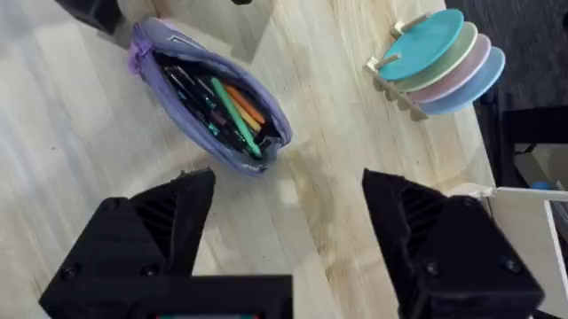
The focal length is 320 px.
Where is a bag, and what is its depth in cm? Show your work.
Location: (166, 53)
Opposite edges: (133, 35), (277, 152)
Size in the image = √((277 - 133)² + (152 - 35)²) = 186 px
Actual size ≈ 20.1 cm
Depth = focal length × actual size / size in the image = 320 × 20.1 / 186 = 34.6 cm
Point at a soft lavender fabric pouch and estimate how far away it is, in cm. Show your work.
Location: (156, 38)
Opposite edges: (133, 37), (277, 152)
Size in the image = √((277 - 133)² + (152 - 37)²) = 184 px
Actual size ≈ 19.9 cm
Depth = focal length × actual size / size in the image = 320 × 19.9 / 184 = 34.6 cm
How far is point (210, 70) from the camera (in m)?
0.38
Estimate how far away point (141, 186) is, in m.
0.41
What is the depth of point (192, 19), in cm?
41.6
